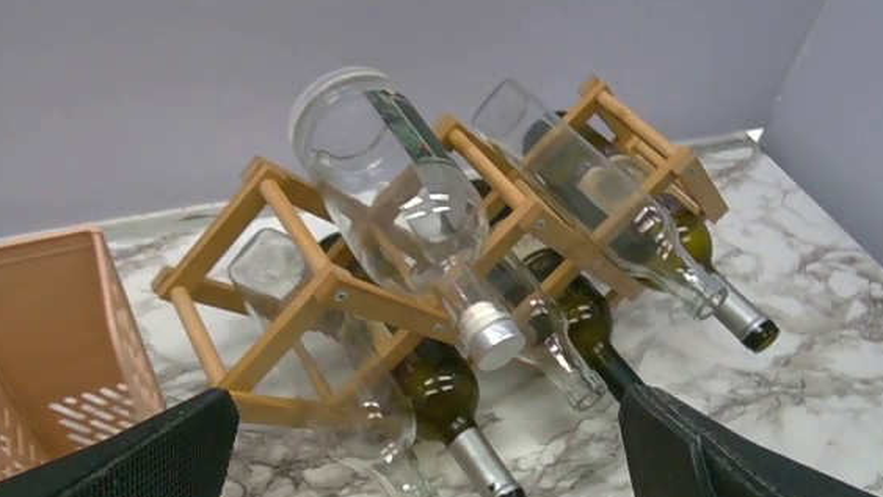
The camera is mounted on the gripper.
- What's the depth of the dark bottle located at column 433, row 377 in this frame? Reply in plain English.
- 527 mm or so.
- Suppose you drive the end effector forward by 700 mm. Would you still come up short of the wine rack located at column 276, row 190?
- No
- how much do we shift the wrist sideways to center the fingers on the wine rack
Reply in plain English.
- Roughly 115 mm left for the wine rack.
